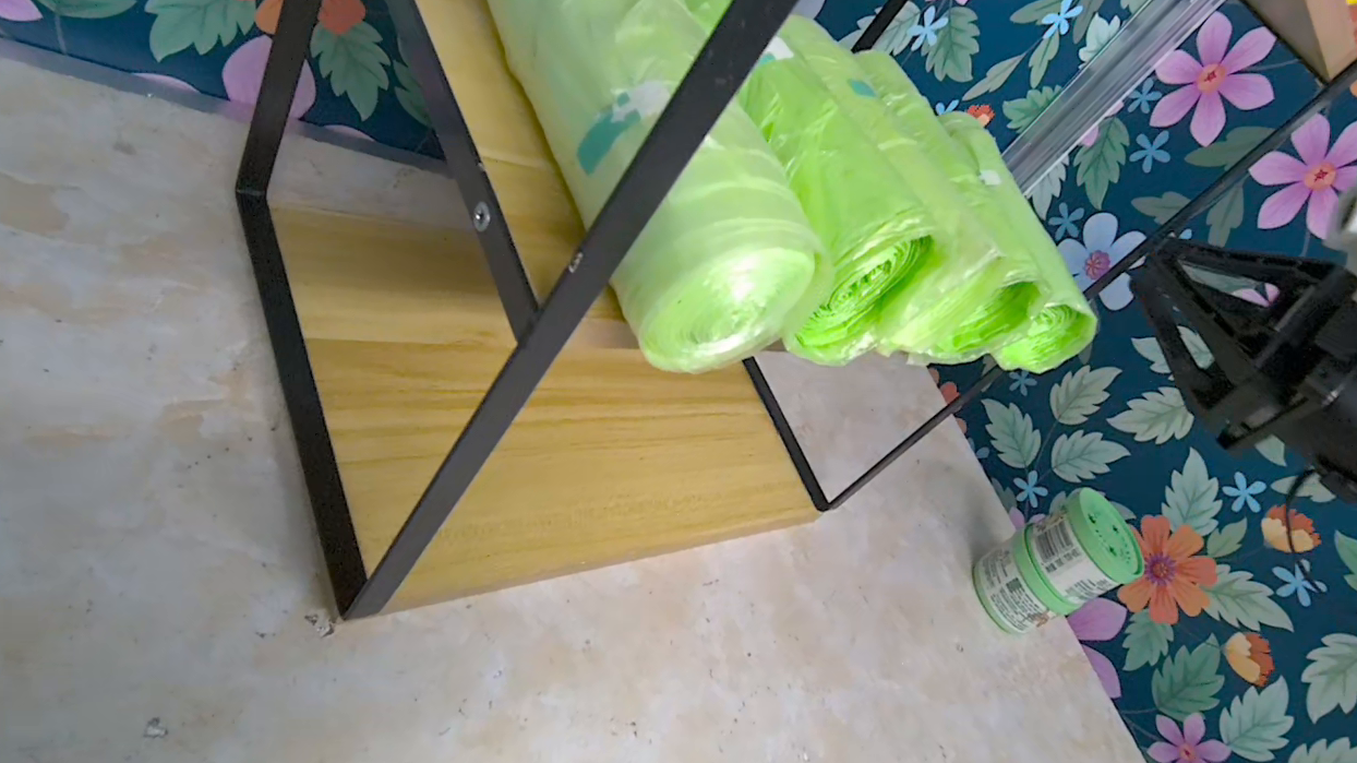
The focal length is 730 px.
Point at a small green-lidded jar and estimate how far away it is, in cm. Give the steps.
Pixel: (1059, 558)
Endpoints: (1042, 576), (1125, 521)
Apparent span = √((1125 − 1042)² + (576 − 521)²) = 100 px
Actual span ≈ 7.8 cm
Depth = focal length × actual span / apparent span = 730 × 7.8 / 100 = 56.9 cm
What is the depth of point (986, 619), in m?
0.561
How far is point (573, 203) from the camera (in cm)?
21.1
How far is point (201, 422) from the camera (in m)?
0.288
